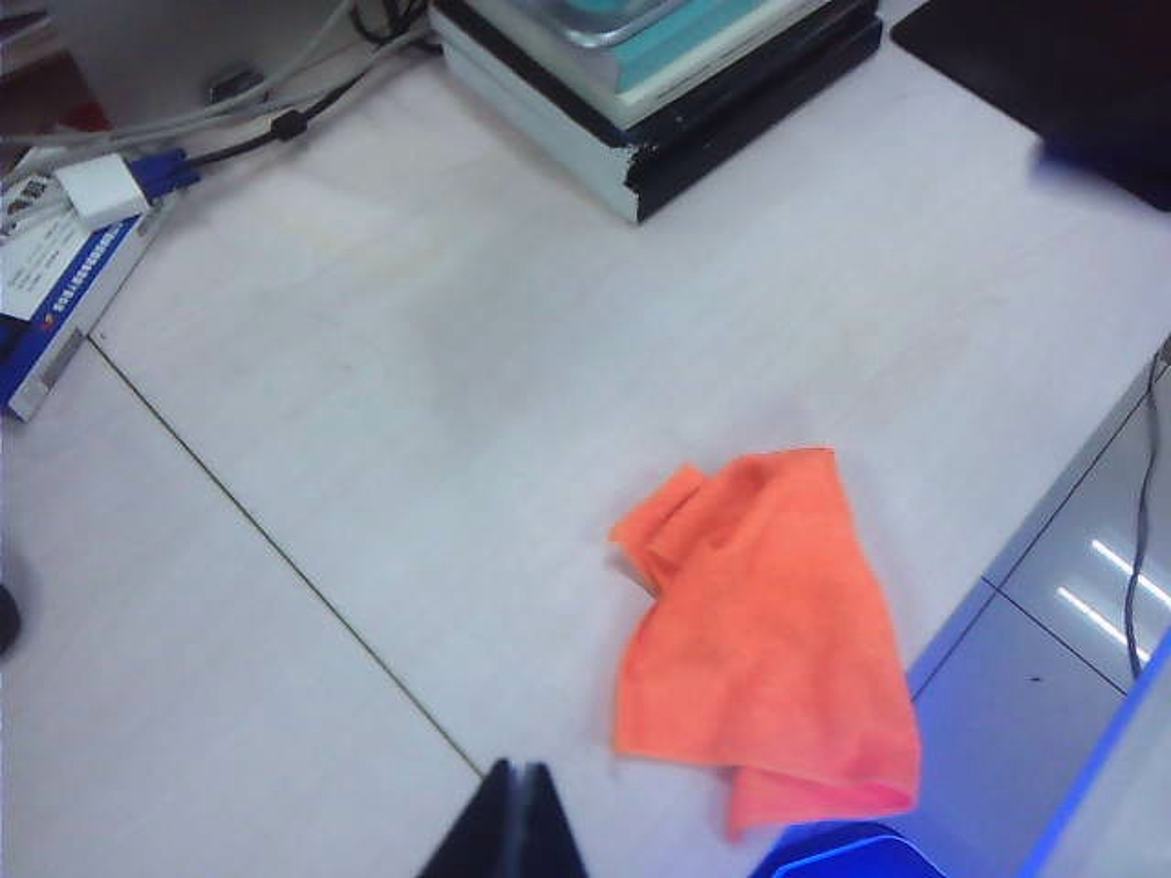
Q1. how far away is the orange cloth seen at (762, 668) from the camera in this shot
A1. 44.4 centimetres

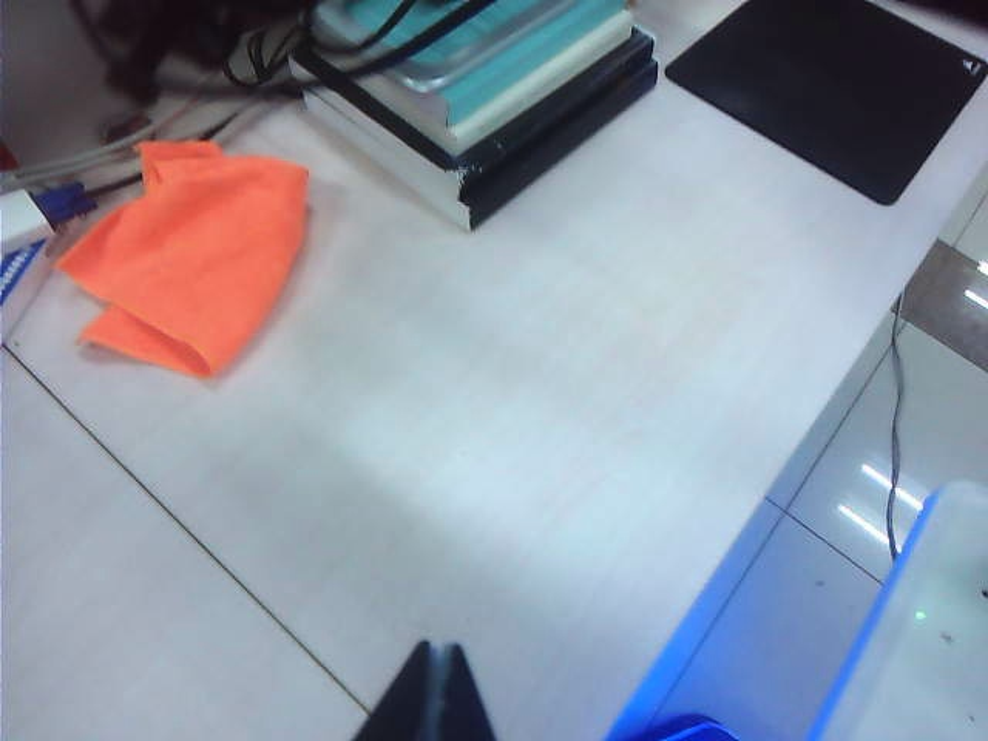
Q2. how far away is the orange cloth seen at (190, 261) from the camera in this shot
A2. 53.4 centimetres

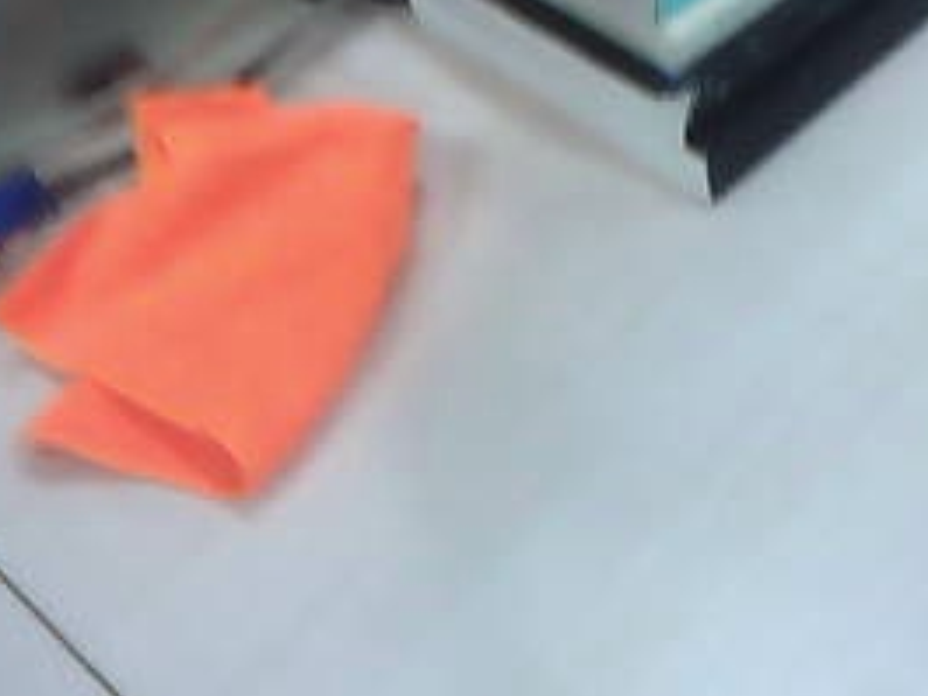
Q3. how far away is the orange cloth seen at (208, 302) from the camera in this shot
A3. 67.5 centimetres

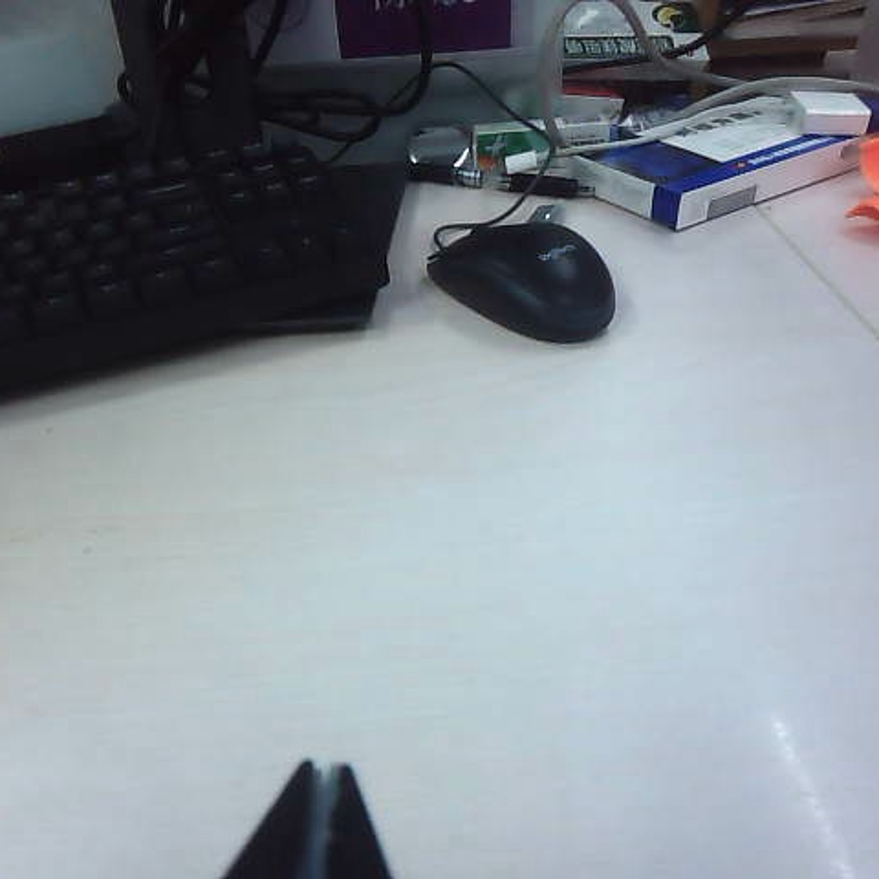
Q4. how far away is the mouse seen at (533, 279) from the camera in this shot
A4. 38.7 centimetres

